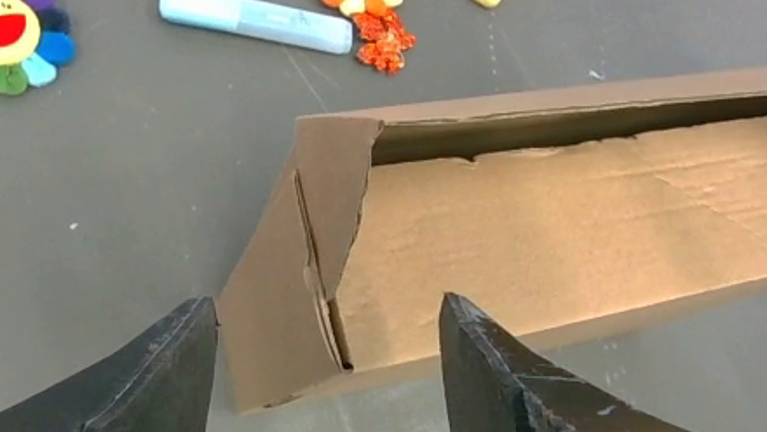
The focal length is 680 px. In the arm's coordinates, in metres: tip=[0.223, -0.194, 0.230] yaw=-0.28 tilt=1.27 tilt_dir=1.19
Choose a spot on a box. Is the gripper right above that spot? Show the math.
Box: at (604, 208)
Going straight down, the gripper lands at: (205, 417)
Gap right in the picture ≈ 0.107 m
Gap up in the picture ≈ 0.053 m
Picture right, in the arm's axes = (cos(yaw), sin(yaw)) = (cos(-0.28), sin(-0.28)) = (0.961, -0.276)
Picture up, in the arm's axes = (-sin(yaw), cos(yaw)) = (0.276, 0.961)
Move = gap right × picture right + gap up × picture up = 0.107 × (0.961, -0.276) + 0.053 × (0.276, 0.961) = (0.117, 0.021) m
Target = tip + move = (0.223, -0.194) + (0.117, 0.021) = (0.340, -0.173) m
Distance to move = √(0.117² + 0.021²) = 0.119 m
Lined up (within 0.02 m)? 0.119 ≥ 0.02, so no
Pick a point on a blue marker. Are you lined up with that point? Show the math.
Blue marker: at (190, 6)
Going straight down, the gripper lands at: (205, 417)
Gap right in the picture ≈ -0.026 m
Gap up in the picture ≈ 0.230 m
Picture right, in the arm's axes = (cos(yaw), sin(yaw)) = (cos(-0.28), sin(-0.28)) = (0.961, -0.276)
Picture up, in the arm's axes = (-sin(yaw), cos(yaw)) = (0.276, 0.961)
Move = gap right × picture right + gap up × picture up = -0.026 × (0.961, -0.276) + 0.230 × (0.276, 0.961) = (0.038, 0.228) m
Target = tip + move = (0.223, -0.194) + (0.038, 0.228) = (0.261, 0.034) m
Distance to move = √(0.038² + 0.228²) = 0.231 m
Lined up (within 0.02 m)? 0.231 ≥ 0.02, so no
